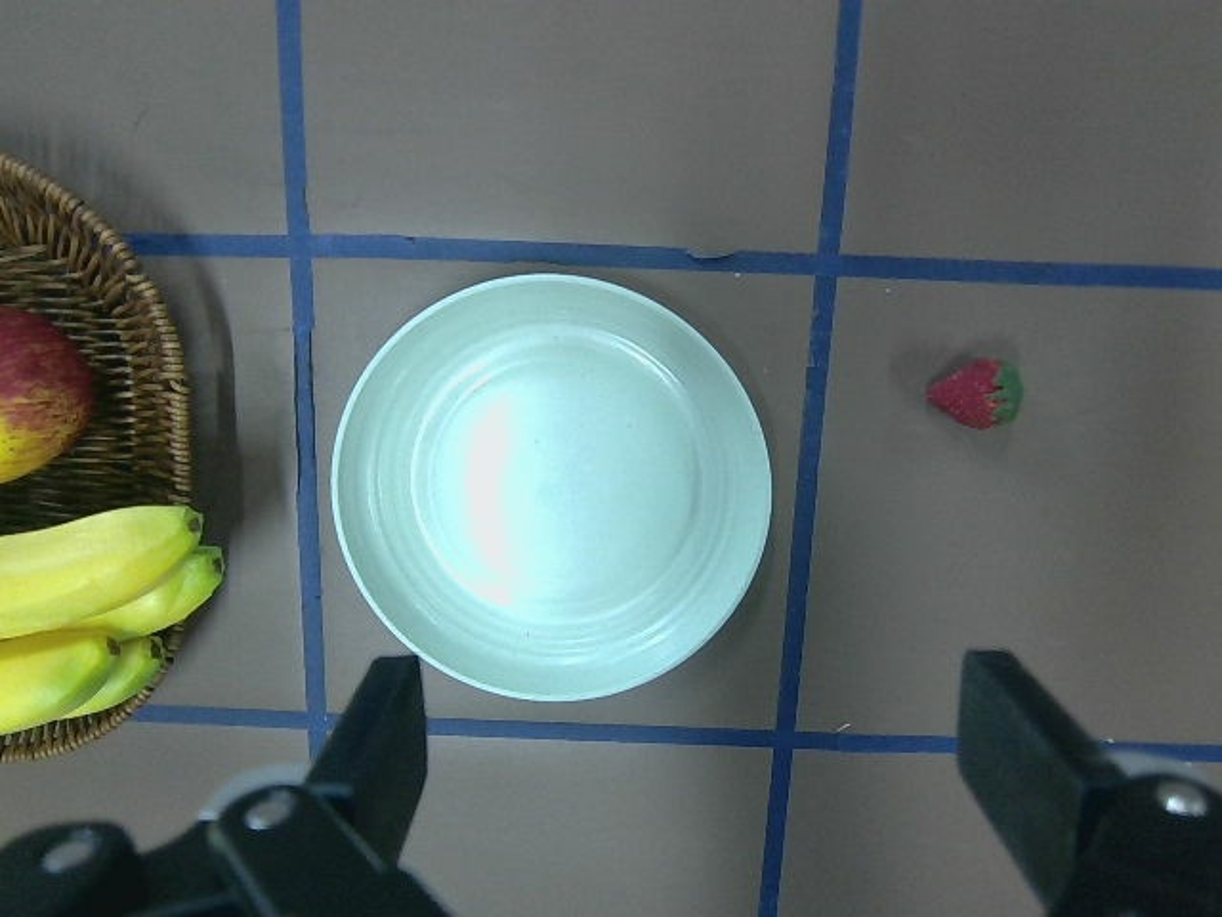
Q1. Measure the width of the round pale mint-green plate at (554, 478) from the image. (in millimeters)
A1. About 197 millimeters, judging by the image.

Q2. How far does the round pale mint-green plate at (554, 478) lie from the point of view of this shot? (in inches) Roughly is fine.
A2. The depth is 16 inches.

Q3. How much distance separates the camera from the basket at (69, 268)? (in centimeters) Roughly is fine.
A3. Somewhere near 40 centimeters.

